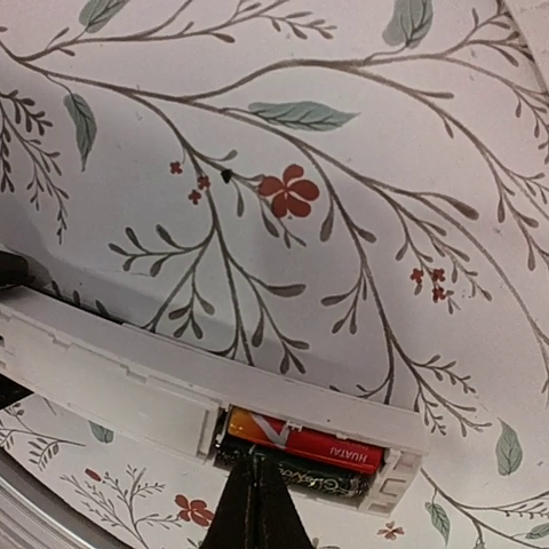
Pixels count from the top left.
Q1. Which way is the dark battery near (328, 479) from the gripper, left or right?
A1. right

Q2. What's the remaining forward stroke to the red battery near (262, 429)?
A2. 9 mm

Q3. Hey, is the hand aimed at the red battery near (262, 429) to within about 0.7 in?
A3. yes

